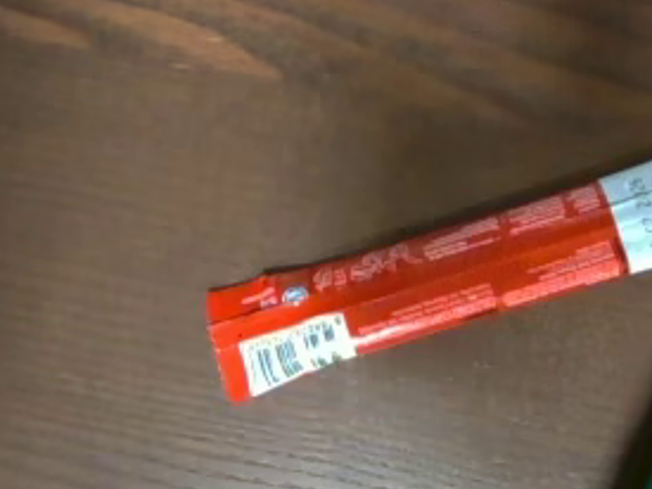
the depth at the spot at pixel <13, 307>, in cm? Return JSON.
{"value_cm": 25.4}

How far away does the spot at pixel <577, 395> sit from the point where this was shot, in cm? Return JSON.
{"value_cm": 22.1}

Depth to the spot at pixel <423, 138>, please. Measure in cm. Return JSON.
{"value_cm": 24.0}

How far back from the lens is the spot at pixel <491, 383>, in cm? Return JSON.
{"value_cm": 22.6}

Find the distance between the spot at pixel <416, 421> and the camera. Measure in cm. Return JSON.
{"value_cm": 22.9}

